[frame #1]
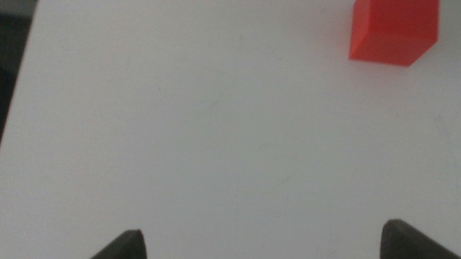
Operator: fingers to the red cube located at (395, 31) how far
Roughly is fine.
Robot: About 21 centimeters
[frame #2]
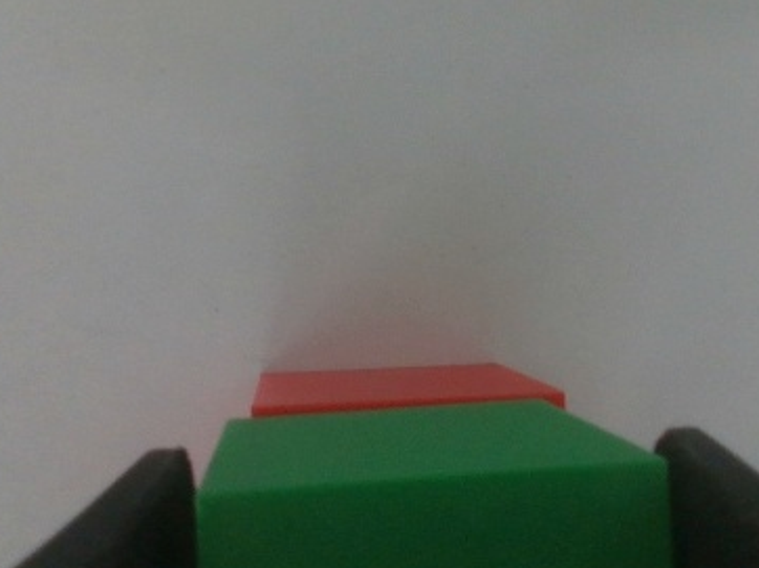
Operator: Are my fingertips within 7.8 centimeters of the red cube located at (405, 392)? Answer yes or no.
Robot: Yes
